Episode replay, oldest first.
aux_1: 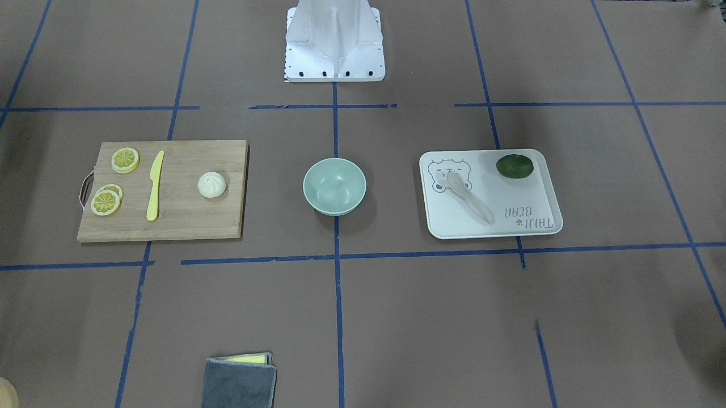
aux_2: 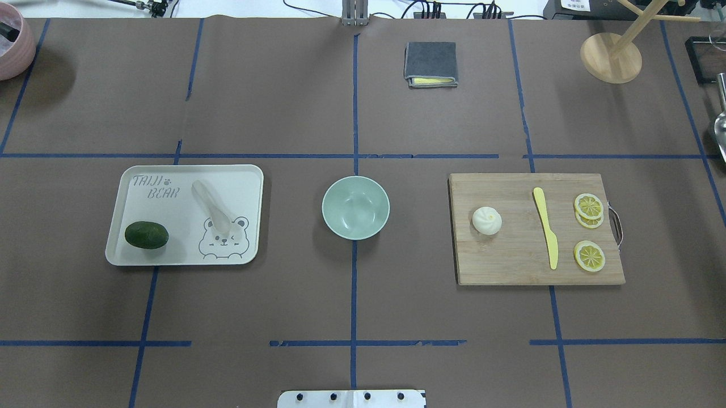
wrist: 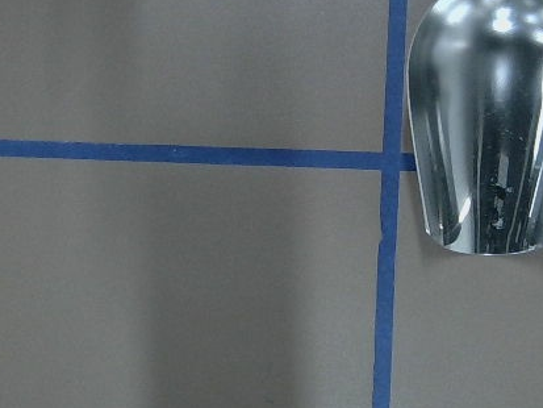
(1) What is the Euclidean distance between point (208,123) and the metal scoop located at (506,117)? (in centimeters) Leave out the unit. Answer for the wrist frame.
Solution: 16.2
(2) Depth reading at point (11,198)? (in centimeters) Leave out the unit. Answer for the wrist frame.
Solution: 36.7
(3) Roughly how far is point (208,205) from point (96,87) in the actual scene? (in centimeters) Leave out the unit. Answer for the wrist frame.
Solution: 9.4
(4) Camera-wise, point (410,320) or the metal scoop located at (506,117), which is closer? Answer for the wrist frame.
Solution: metal scoop located at (506,117)
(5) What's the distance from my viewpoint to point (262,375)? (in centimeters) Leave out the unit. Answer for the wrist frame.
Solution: 34.9
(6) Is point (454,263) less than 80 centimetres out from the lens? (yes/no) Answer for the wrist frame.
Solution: yes
